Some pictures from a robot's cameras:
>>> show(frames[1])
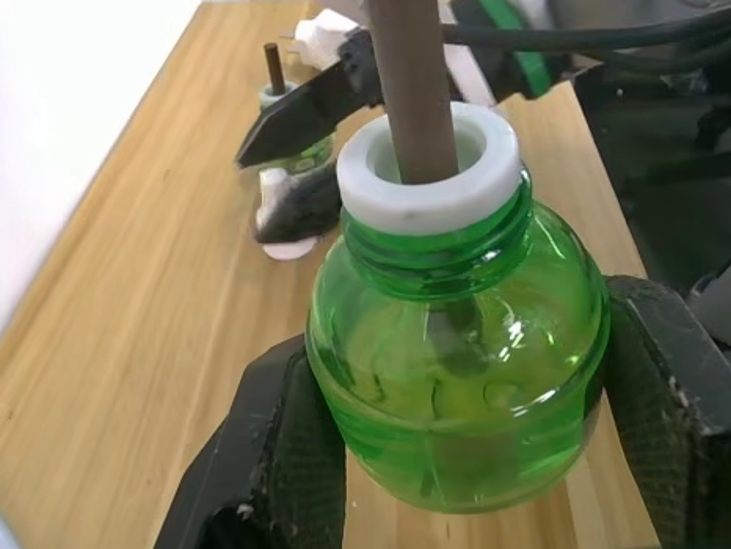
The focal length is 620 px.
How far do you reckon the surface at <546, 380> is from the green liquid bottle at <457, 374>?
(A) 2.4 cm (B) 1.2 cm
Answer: (B) 1.2 cm
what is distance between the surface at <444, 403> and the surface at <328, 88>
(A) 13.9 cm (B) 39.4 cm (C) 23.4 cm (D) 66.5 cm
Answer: (C) 23.4 cm
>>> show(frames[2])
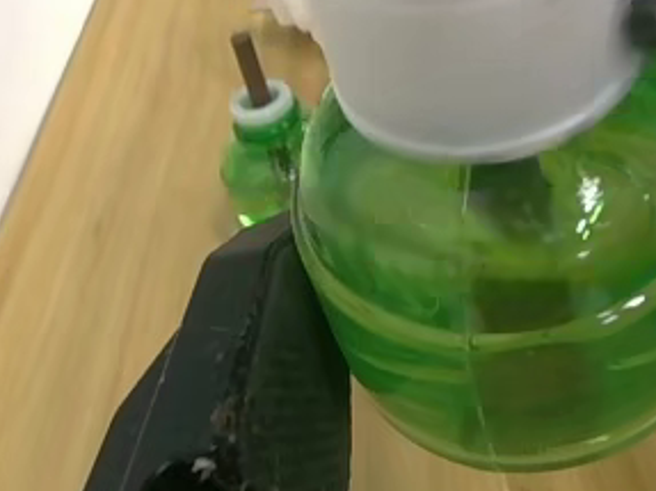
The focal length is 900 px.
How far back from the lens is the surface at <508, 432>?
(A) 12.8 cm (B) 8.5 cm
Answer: (B) 8.5 cm
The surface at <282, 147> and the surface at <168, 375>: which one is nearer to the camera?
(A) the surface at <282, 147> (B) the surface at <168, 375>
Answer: (B) the surface at <168, 375>
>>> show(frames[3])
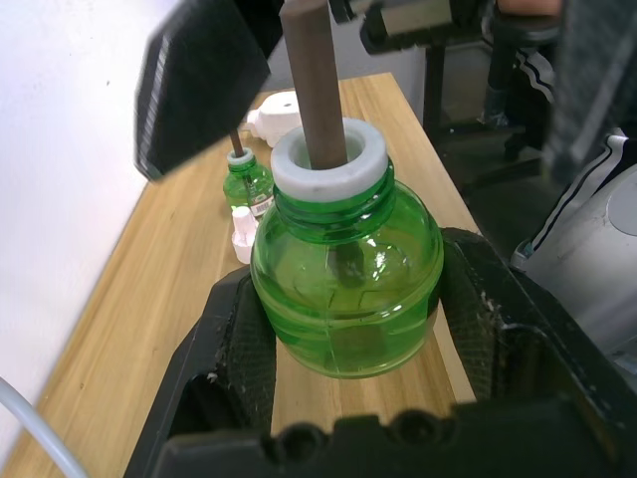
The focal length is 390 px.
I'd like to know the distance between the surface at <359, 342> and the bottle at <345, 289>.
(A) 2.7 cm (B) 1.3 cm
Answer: (B) 1.3 cm
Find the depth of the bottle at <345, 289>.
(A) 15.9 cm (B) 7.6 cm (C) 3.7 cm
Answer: (B) 7.6 cm
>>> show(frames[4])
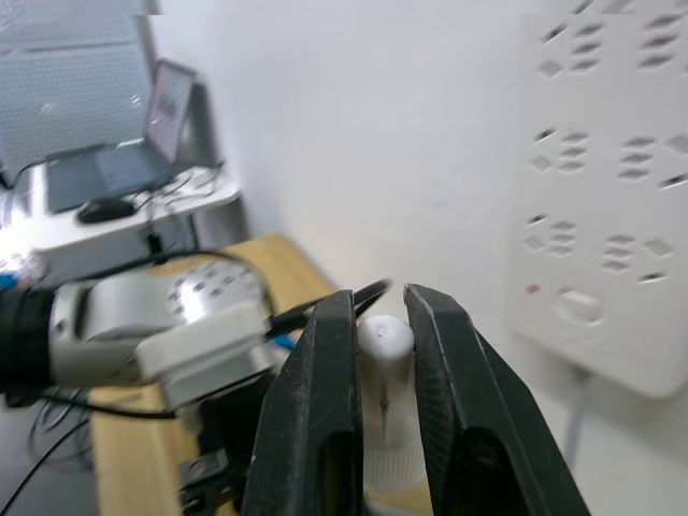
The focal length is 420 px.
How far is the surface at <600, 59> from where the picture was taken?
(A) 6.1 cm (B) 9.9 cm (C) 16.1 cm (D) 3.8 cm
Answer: (C) 16.1 cm
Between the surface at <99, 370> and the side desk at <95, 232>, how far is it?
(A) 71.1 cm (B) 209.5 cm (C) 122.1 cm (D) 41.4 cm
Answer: (A) 71.1 cm
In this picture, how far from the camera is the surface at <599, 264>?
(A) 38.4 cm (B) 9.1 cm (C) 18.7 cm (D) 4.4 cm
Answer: (C) 18.7 cm
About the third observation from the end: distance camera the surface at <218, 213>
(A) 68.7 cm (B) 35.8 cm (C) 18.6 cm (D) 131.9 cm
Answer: (B) 35.8 cm
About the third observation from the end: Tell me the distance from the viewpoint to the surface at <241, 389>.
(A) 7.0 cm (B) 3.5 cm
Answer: (A) 7.0 cm
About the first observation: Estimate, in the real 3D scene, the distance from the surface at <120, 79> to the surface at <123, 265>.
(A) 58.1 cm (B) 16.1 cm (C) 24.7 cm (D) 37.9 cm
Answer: (B) 16.1 cm
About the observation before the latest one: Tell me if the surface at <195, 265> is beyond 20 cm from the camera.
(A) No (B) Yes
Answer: (B) Yes
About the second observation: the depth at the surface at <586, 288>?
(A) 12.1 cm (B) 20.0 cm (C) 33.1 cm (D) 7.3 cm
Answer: (D) 7.3 cm
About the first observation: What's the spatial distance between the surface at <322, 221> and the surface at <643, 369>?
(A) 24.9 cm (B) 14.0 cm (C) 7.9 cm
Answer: (A) 24.9 cm
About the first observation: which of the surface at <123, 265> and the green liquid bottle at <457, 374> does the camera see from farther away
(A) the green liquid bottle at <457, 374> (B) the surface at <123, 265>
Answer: (B) the surface at <123, 265>
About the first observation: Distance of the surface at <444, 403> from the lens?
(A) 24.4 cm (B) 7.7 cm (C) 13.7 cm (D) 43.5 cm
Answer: (B) 7.7 cm
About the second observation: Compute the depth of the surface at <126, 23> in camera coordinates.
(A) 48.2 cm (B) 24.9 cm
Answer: (A) 48.2 cm
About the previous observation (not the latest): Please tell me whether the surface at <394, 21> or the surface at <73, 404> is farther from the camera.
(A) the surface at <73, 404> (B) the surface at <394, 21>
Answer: (A) the surface at <73, 404>
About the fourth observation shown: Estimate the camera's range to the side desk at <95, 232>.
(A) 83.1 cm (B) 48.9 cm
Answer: (A) 83.1 cm
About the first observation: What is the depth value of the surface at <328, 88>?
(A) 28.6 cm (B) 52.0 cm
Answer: (A) 28.6 cm
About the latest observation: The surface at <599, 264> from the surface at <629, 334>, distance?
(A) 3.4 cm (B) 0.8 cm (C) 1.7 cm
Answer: (A) 3.4 cm
